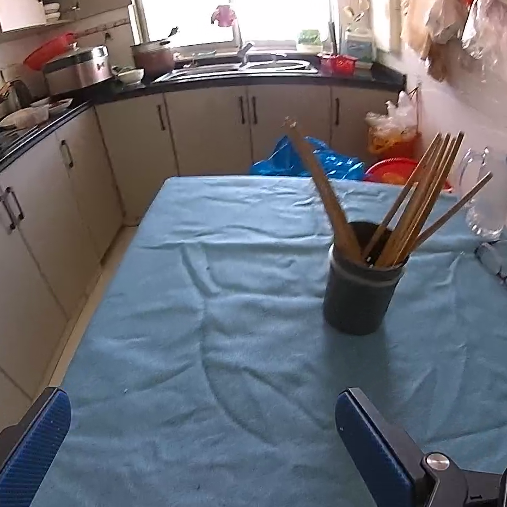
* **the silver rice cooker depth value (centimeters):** 119.4
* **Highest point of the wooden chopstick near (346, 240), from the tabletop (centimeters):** 19.3
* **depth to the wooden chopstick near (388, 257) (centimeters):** 29.4
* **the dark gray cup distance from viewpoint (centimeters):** 30.4
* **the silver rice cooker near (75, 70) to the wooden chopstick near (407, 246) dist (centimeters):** 155.2
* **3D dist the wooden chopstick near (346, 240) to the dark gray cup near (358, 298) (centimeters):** 5.7
